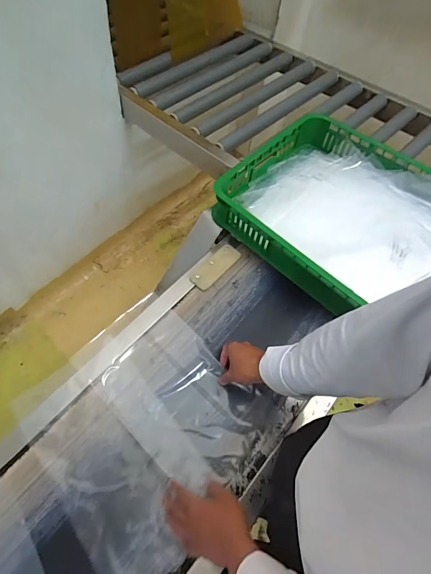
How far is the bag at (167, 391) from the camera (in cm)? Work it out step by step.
Endpoints: (126, 352), (238, 467)
Physical size ≈ 30.7 cm
Size in the image = √((238 - 126)² + (467 - 352)²) = 161 px
Focal length ≈ 340 px
Distance from the camera = focal length · physical size / size in the image = 340 · 30.7 / 161 = 64.8 cm
